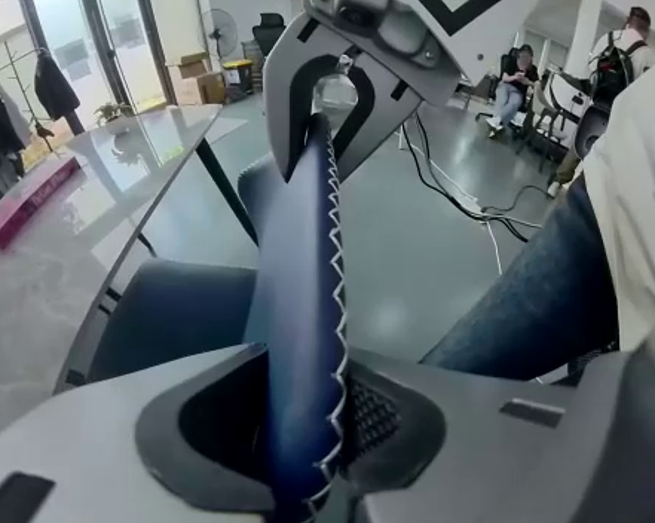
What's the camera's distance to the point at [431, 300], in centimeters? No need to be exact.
99

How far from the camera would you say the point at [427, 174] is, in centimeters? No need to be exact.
156

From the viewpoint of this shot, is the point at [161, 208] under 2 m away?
Yes

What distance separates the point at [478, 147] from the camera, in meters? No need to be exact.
2.01

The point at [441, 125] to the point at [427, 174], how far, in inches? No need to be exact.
53

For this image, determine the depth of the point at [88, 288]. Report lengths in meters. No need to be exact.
0.15

